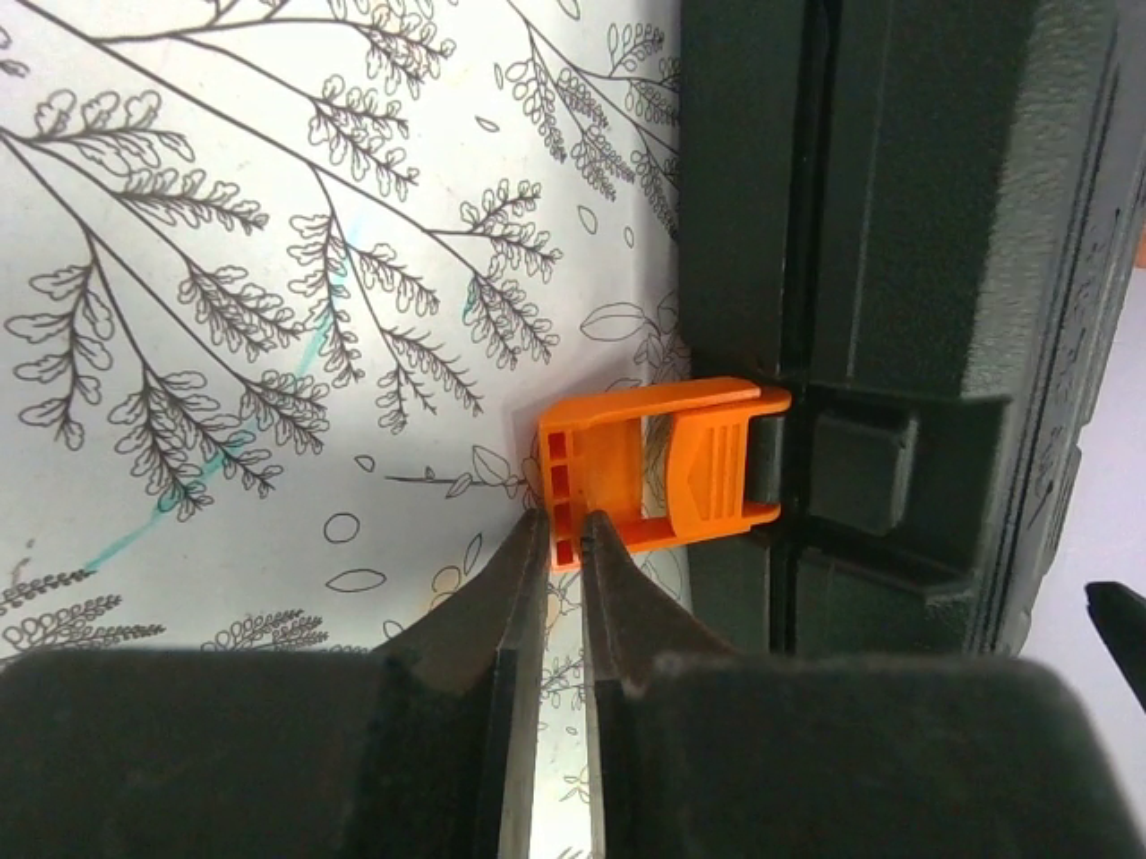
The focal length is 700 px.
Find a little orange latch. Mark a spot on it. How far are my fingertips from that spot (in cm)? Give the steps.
Where the fingertips would meet: pixel (559, 526), depth ≈ 14.9 cm
Little orange latch: pixel (591, 437), depth ≈ 14.6 cm
Ahead = object depth − fingertip depth = 14.6 − 14.9 = -0.3 cm
Right of the fingertips ≈ 0.7 cm
Down from the fingertips ≈ -1.9 cm
Distance = √(ahead² + right² + down²) = √((-0.3)² + 0.7² + (-1.9)²) = 2.0 cm
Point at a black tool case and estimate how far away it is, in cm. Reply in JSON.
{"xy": [914, 178], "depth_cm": 11.8}
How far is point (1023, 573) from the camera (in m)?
0.17
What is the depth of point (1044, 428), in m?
0.15
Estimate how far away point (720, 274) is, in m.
0.15
